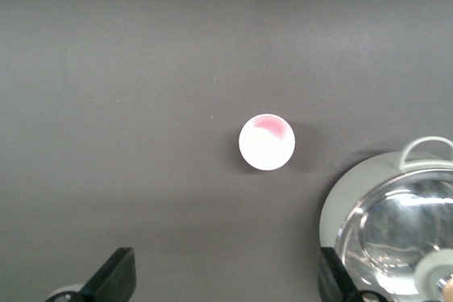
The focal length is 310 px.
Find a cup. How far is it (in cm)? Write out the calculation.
Location: (266, 142)
Edge pixels: (238, 142), (295, 142)
Apparent span = 295 - 238 = 57 px
Actual span: about 8.2 cm
Depth = focal length * actual span / apparent span = 310 * 8.2 / 57 = 44.6 cm
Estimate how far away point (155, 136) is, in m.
0.524
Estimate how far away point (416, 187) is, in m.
0.450
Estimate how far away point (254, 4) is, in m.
0.479
